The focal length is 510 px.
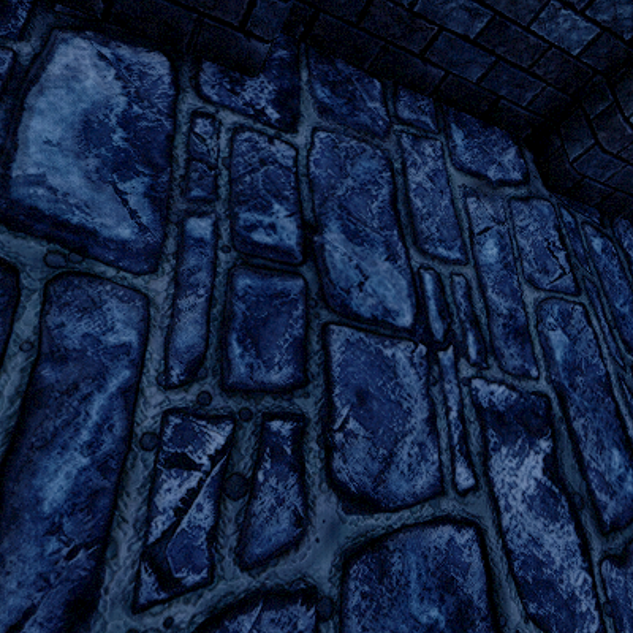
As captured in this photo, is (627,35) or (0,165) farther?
(627,35)

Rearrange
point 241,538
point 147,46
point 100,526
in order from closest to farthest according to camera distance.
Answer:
point 100,526 < point 241,538 < point 147,46

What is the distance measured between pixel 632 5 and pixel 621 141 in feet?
2.12

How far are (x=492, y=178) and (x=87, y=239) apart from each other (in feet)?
6.59

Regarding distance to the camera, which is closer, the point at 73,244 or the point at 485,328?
the point at 73,244

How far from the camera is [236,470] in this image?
4.80ft

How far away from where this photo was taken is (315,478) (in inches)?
60.7

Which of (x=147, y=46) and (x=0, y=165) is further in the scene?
(x=147, y=46)

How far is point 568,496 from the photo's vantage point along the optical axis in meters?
1.91

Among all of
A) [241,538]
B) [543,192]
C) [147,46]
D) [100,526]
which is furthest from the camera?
[543,192]

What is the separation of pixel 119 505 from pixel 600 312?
2.37m

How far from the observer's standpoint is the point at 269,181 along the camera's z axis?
1945 millimetres

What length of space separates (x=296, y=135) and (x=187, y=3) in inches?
23.5

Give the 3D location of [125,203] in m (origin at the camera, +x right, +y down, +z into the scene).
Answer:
(-0.58, -0.36, 1.66)

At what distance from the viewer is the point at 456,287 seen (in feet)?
7.02

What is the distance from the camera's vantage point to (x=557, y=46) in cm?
238

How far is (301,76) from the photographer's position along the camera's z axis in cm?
229

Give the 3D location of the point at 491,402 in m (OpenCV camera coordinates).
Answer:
(0.70, 0.34, 1.95)

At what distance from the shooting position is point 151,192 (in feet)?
5.63

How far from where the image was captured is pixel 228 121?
1986mm

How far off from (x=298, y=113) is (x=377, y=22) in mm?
633

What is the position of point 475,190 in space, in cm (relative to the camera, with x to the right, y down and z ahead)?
(83, -66, 250)

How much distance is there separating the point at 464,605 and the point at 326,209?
1446mm
